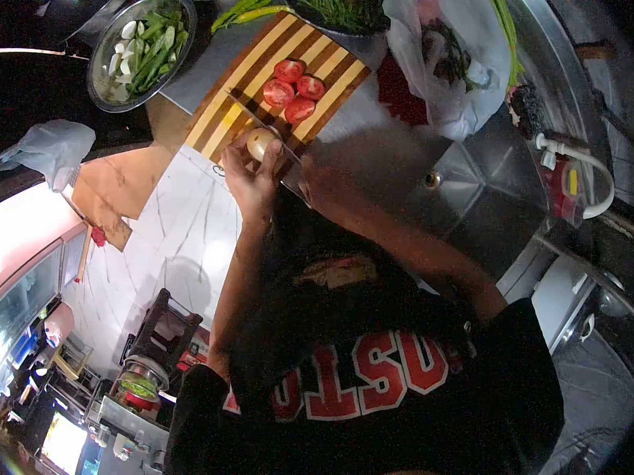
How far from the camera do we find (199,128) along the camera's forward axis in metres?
0.352

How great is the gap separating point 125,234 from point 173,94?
1273mm

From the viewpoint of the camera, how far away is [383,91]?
377mm

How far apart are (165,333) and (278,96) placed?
1591 mm

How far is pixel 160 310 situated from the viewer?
1264 millimetres

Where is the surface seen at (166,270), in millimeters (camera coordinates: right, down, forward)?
(-940, 210, 1302)

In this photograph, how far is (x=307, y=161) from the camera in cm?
35.2

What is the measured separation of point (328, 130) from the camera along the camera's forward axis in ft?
1.278

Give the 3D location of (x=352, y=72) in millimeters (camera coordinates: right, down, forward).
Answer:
(62, -282, 344)

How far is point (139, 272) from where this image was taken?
1277 mm

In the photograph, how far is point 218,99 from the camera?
33.7 cm

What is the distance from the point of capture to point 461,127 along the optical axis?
339mm

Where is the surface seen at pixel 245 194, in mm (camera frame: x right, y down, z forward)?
(-97, -59, 319)

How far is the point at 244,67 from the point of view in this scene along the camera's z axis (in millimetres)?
322

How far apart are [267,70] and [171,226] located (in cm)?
117.6
